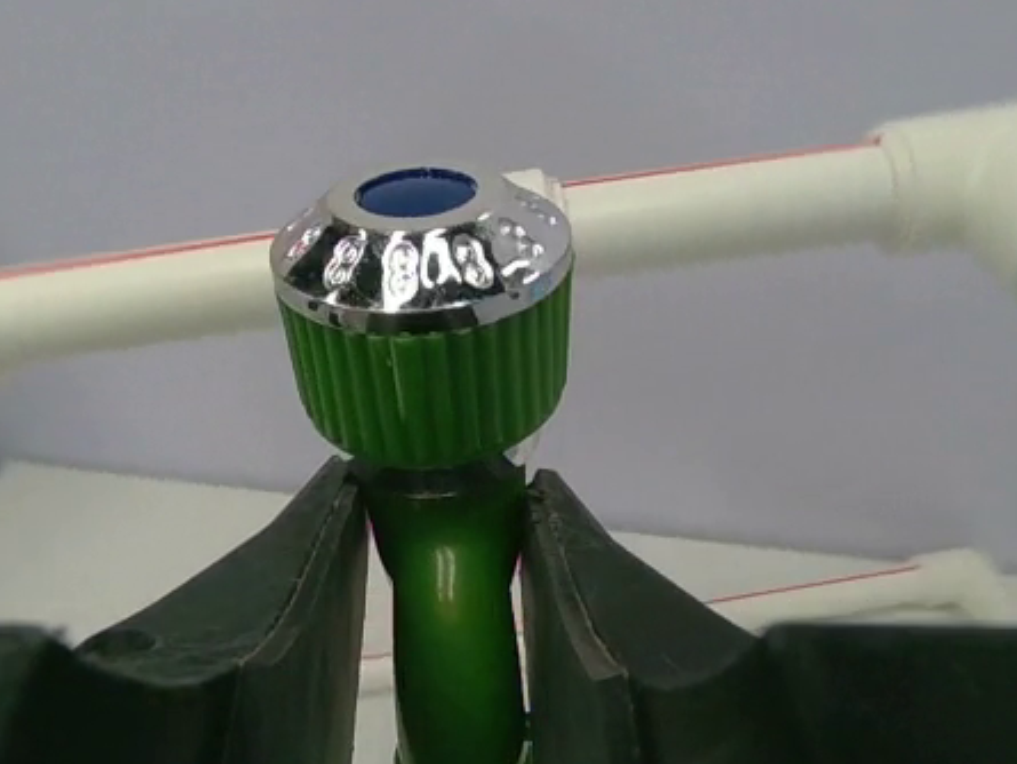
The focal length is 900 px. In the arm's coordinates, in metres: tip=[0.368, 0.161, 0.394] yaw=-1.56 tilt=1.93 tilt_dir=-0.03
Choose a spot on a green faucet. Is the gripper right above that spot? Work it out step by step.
Green faucet: at (453, 611)
Spot straight below the gripper: (443, 489)
Offset right in the picture ≈ 0.003 m
Offset up in the picture ≈ -0.034 m
Picture right, in the arm's axes = (cos(yaw), sin(yaw)) = (cos(-1.56), sin(-1.56)) = (0.011, -1.000)
Picture up, in the arm's axes = (-sin(yaw), cos(yaw)) = (1.000, 0.011)
Move = offset right × picture right + offset up × picture up = 0.003 × (0.011, -1.000) + (-0.034) × (1.000, 0.011) = (-0.034, -0.003) m
Target = tip + move = (0.368, 0.161) + (-0.034, -0.003) = (0.334, 0.158) m
Distance to move = √((-0.034)² + (-0.003)²) = 0.034 m
Lined up (within 0.02 m)? 0.034 ≥ 0.02, so no
